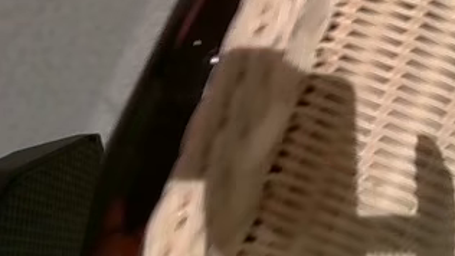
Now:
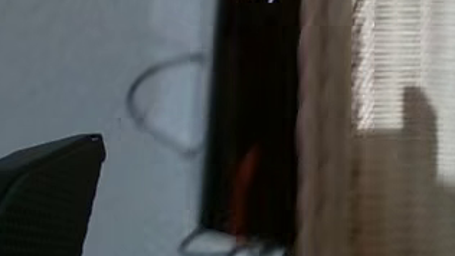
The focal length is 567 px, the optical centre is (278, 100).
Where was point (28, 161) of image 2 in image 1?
on the gripper
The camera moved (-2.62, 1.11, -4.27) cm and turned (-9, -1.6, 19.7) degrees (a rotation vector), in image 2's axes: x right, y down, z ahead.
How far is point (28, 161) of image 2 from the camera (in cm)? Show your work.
Match in image 1: it moves with the camera, so can't triangulate
Depth: about 8.6 cm
